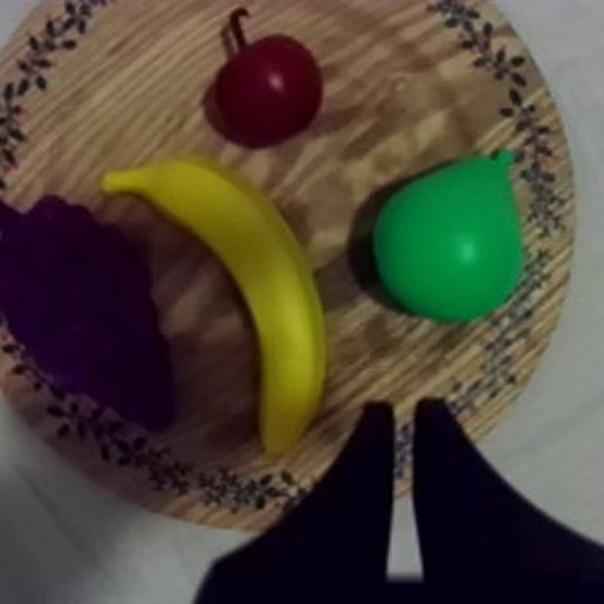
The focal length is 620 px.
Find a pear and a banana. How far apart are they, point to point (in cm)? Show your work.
Pear: at (447, 241), depth ≈ 26.0 cm
Banana: at (261, 277), depth ≈ 26.6 cm
Gap in the image plane ≈ 8.1 cm
Depth gap = 26.6 - 26.0 = 0.6 cm
Distance = √(gap in the image plane² + depth gap²) = √(8.1² + 0.6²) = 8.1 cm
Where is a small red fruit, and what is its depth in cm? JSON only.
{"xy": [267, 90], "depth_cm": 25.2}
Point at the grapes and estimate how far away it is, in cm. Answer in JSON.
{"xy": [73, 306], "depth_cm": 23.2}
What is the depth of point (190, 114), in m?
0.287
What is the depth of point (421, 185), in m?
0.274
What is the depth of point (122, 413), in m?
0.268
